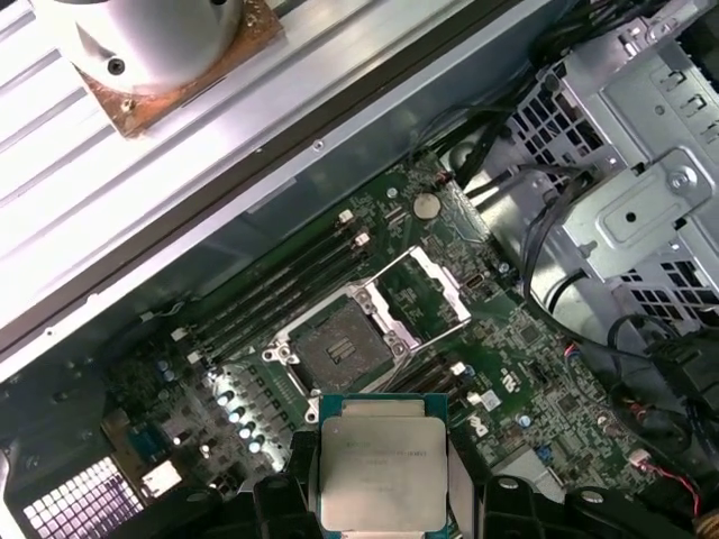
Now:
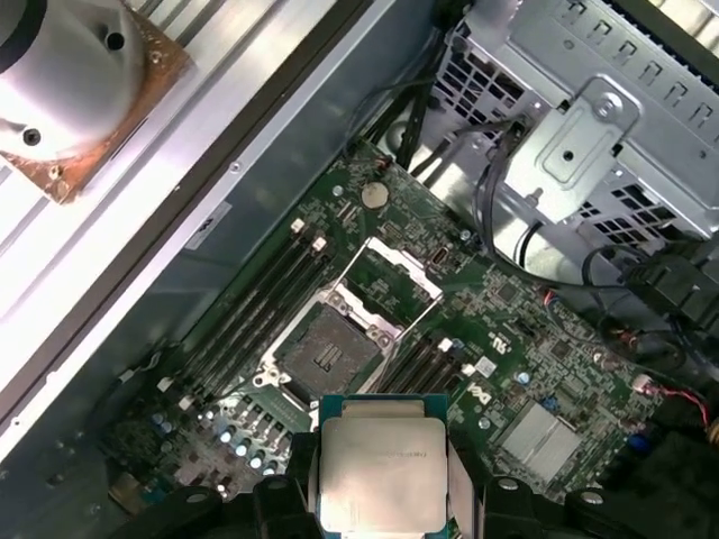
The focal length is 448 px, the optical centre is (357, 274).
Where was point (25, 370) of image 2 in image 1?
[70, 285]
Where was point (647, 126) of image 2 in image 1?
[715, 208]
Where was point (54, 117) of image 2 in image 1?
[141, 53]
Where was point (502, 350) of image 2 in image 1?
[510, 389]
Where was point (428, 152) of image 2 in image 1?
[487, 178]
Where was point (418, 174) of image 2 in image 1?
[472, 197]
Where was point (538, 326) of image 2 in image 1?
[552, 374]
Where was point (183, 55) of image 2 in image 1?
[277, 26]
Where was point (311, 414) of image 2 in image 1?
[310, 401]
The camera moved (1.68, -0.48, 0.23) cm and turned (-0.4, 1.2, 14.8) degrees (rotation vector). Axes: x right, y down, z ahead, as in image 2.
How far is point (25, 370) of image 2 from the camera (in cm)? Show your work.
In image 1: (70, 285)
Lens distortion: small
Without the rotation = (70, 285) rotated by (0.4, -1.2, -14.8) degrees = (69, 357)
Shift in x = 69 - 25 = 44 px
Pixels from centre = 69 - 357 = -288 px
Depth = (focal length * move right - pixels from centre * move ahead) / shift = (448 * 1.68 - (-288) * 0.23) / 44 = (752.64 - (-66.24)) / 44 = 818.88 / 44 = 18.6 cm
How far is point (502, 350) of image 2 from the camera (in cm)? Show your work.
In image 1: (510, 389)
Lens distortion: small
Without the rotation = (510, 389) rotated by (0.4, -1.2, -14.8) degrees = (523, 344)
Shift in x = 523 - 502 = 21 px
Pixels from centre = 523 - 357 = 166 px
Depth = (focal length * move right - pixels from centre * move ahead) / shift = (448 * 1.68 - 166 * 0.23) / 21 = (752.64 - 38.18) / 21 = 714.46 / 21 = 34.0 cm
